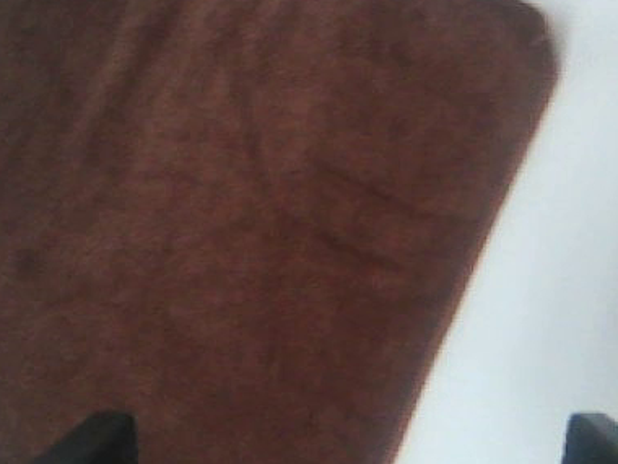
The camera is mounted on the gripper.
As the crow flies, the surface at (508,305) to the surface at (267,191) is 12 cm.
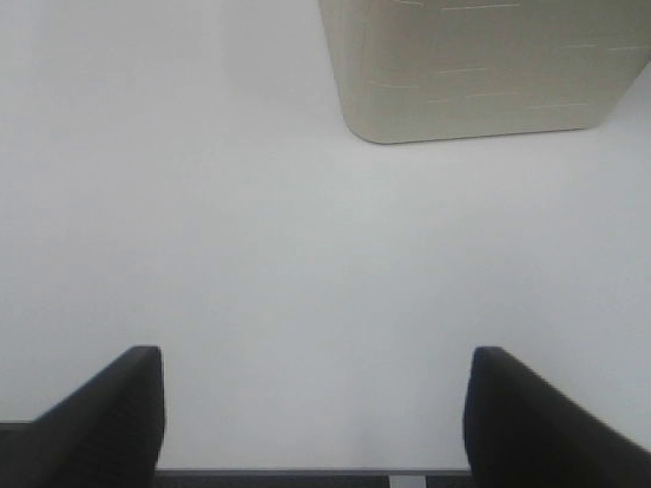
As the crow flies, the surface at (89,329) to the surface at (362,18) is 24 cm.
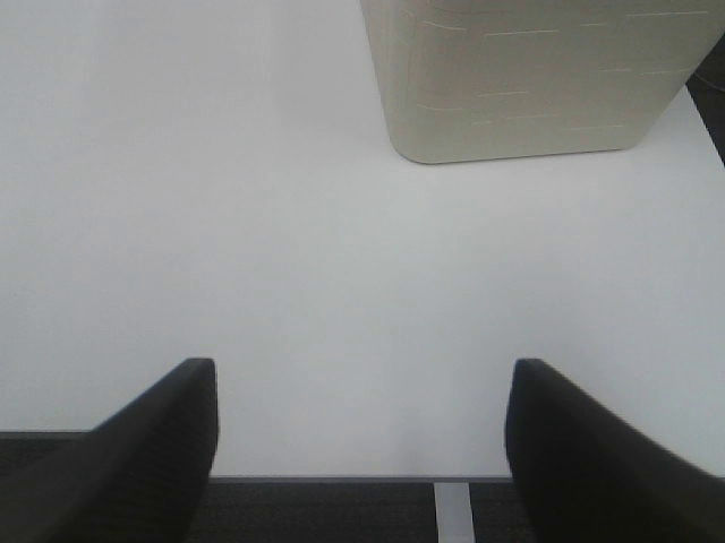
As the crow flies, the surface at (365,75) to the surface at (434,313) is 25 cm.
